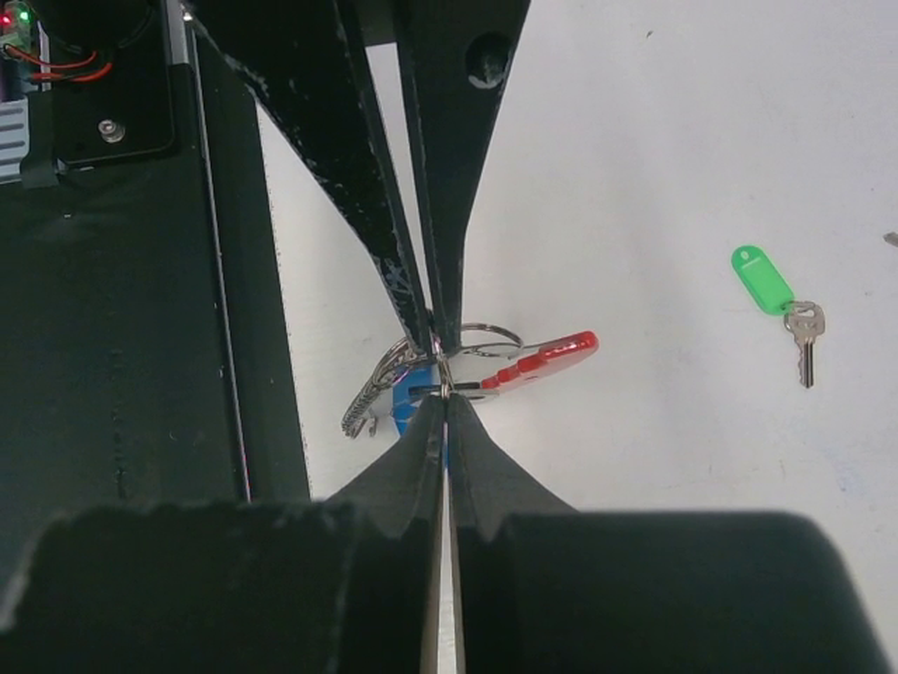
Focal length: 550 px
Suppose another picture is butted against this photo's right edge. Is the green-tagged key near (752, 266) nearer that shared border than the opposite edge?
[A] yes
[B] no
[A] yes
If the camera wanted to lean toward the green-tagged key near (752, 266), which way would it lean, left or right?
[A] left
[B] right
[B] right
